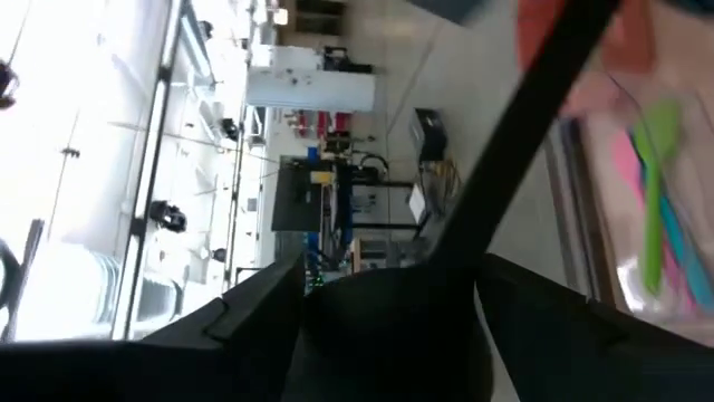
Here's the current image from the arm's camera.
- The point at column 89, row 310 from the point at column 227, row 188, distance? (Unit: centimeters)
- 214.1 centimeters
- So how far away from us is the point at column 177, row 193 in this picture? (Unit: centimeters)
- 369.2 centimeters
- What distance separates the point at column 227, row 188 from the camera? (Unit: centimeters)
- 424.8 centimeters
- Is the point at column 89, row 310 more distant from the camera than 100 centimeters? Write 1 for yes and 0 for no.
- 1
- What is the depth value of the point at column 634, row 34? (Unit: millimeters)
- 390 millimeters
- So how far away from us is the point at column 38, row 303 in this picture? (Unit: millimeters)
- 1940 millimeters
